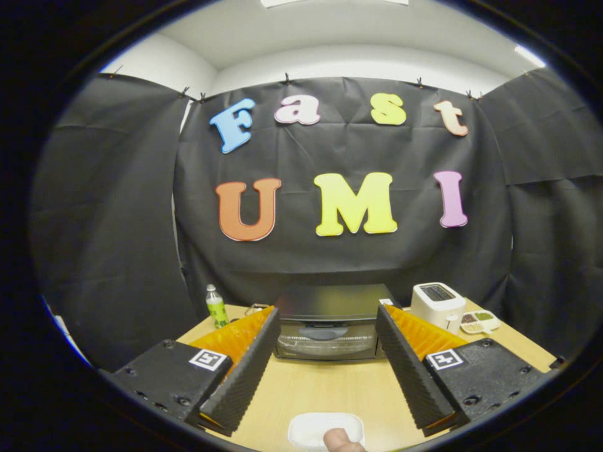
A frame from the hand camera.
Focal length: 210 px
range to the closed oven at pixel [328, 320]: 15.6 in
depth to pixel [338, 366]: 16.2 in
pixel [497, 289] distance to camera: 25.4 in
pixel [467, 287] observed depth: 27.7 in
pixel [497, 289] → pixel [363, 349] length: 35.3 in
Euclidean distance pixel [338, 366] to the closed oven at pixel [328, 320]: 7.6 in
